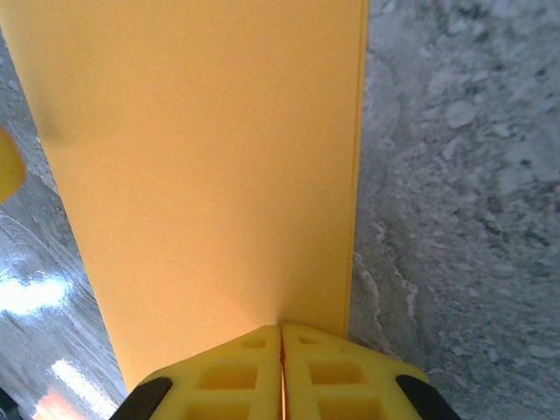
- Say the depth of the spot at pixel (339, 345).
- around 3.0 in
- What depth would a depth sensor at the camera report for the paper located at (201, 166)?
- around 3.2 in
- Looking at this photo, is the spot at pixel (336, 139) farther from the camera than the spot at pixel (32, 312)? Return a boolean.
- false
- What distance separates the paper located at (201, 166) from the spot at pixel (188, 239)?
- around 0.9 in
